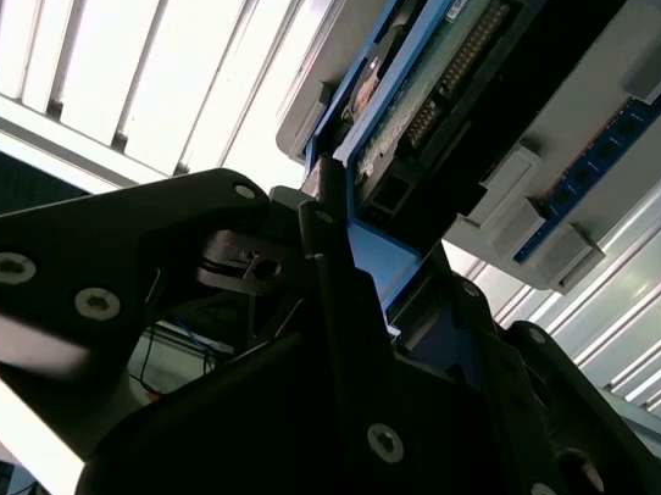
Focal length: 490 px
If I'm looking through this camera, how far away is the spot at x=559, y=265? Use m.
0.291 meters.
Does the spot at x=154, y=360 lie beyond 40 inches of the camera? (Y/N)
Y.
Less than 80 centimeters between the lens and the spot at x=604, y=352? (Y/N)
Y.
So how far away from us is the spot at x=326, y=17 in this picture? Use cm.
24.8 centimeters.
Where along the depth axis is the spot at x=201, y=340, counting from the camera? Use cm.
118.8 centimeters.
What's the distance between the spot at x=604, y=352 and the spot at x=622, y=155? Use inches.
7.0 inches.
